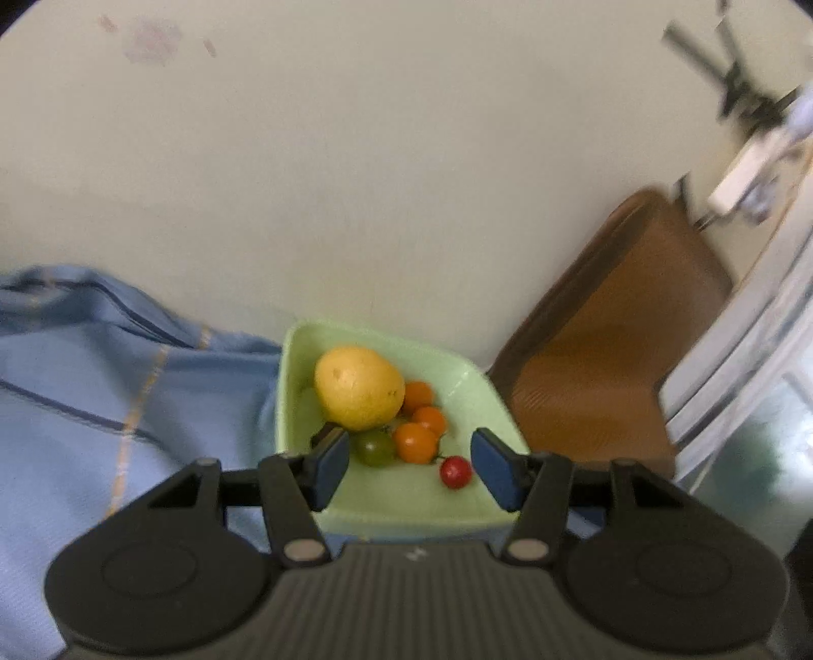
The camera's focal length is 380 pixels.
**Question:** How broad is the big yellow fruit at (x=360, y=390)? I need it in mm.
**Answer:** I'd put it at 60 mm.

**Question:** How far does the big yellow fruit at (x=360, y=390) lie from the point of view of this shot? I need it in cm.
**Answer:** The big yellow fruit at (x=360, y=390) sits about 24.0 cm away.

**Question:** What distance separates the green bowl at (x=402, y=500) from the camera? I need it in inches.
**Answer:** That's 9.4 in.

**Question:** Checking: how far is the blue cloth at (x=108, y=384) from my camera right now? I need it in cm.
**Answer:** It's about 18.0 cm away.

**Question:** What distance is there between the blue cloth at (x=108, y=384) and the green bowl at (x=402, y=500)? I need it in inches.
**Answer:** Best guess: 8.2 in.

